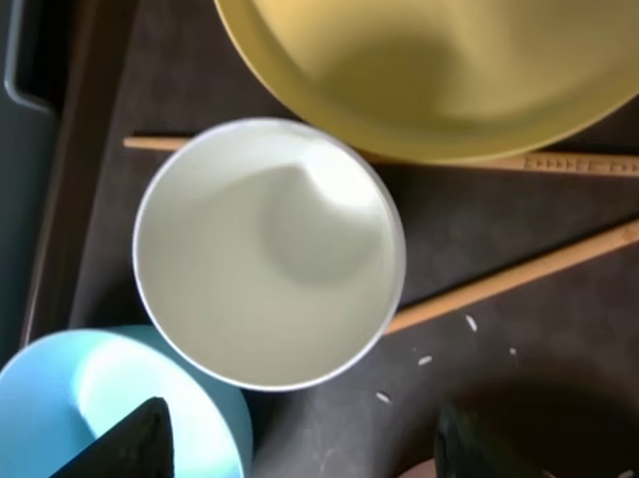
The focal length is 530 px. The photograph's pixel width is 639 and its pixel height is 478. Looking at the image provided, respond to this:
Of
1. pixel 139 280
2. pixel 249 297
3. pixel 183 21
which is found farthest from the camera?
pixel 183 21

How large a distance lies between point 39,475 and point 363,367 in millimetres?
157

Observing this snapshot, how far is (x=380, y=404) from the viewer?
22.9 cm

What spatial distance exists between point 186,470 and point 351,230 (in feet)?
0.473

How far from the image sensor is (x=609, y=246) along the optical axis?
203 mm

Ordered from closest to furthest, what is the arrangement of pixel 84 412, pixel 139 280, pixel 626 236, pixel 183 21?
pixel 139 280 → pixel 626 236 → pixel 183 21 → pixel 84 412

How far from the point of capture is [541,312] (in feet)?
0.695

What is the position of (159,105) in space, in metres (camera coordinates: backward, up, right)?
(-0.230, 0.059, -0.071)

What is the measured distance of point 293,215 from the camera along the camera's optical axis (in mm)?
211

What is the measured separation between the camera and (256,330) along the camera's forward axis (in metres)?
0.164

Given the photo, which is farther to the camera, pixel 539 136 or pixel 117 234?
pixel 117 234

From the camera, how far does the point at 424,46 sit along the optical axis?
205 mm

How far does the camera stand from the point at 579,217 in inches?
8.06

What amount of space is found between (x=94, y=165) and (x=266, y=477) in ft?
0.546

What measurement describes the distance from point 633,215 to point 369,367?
0.390ft

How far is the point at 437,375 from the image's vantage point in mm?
223

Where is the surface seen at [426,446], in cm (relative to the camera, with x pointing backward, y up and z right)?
(-22.8, -9.1, 4.6)

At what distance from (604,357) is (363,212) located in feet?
0.365

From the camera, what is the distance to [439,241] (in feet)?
0.707

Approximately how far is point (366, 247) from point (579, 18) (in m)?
0.111

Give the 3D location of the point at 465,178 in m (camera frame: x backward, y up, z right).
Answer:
(-0.211, 0.024, 0.057)

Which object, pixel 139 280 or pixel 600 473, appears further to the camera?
pixel 600 473
